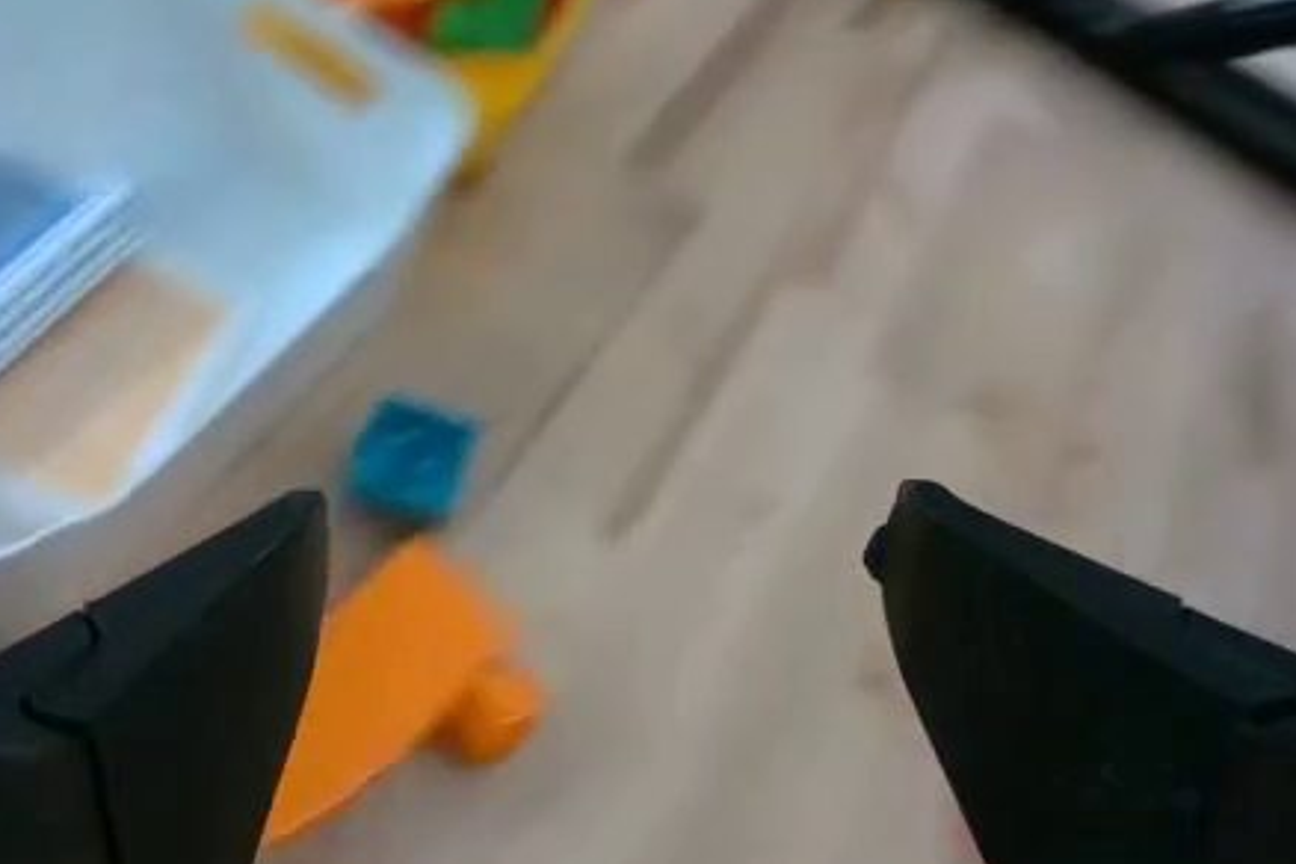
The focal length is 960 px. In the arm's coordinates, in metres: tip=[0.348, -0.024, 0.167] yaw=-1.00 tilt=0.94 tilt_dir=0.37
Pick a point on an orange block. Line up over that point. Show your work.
Orange block: pixel (421, 679)
Where the gripper would land: (398, 761)
Error right in the picture ≈ 0.005 m
Error up in the picture ≈ 0.021 m
Picture right, in the arm's axes = (cos(yaw), sin(yaw)) = (cos(-1.00), sin(-1.00)) = (0.540, -0.841)
Picture up, in the arm's axes = (-sin(yaw), cos(yaw)) = (0.841, 0.540)
Move = error right * picture right + error up * picture up = 0.005 * (0.540, -0.841) + 0.021 * (0.841, 0.540) = (0.020, 0.007) m
Goal = tip + move = (0.348, -0.024) + (0.020, 0.007) = (0.368, -0.017) m
Length of the move = sqrt(0.020^2 + 0.007^2) = 0.021 m
Lined up before the move (within 0.02 m)? 0.021 >= 0.02, so no
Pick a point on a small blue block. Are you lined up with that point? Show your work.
Small blue block: pixel (412, 448)
Where the gripper would land: (398, 761)
Error right in the picture ≈ 0.000 m
Error up in the picture ≈ 0.091 m
Picture right, in the arm's axes = (cos(yaw), sin(yaw)) = (cos(-1.00), sin(-1.00)) = (0.540, -0.841)
Picture up, in the arm's axes = (-sin(yaw), cos(yaw)) = (0.841, 0.540)
Move = error right * picture right + error up * picture up = 0.000 * (0.540, -0.841) + 0.091 * (0.841, 0.540) = (0.077, 0.049) m
Goal = tip + move = (0.348, -0.024) + (0.077, 0.049) = (0.425, 0.025) m
Length of the move = sqrt(0.077^2 + 0.049^2) = 0.091 m
Lined up (within 0.02 m)? 0.091 >= 0.02, so no
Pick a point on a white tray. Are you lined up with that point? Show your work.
White tray: pixel (78, 63)
Where the gripper would land: (398, 761)
Error right in the picture ≈ -0.122 m
Error up in the picture ≈ 0.213 m
Picture right, in the arm's axes = (cos(yaw), sin(yaw)) = (cos(-1.00), sin(-1.00)) = (0.540, -0.841)
Picture up, in the arm's axes = (-sin(yaw), cos(yaw)) = (0.841, 0.540)
Move = error right * picture right + error up * picture up = -0.122 * (0.540, -0.841) + 0.213 * (0.841, 0.540) = (0.113, 0.218) m
Goal = tip + move = (0.348, -0.024) + (0.113, 0.218) = (0.461, 0.194) m
Length of the move = sqrt(0.113^2 + 0.218^2) = 0.246 m
Lined up (within 0.02 m)? 0.246 >= 0.02, so no
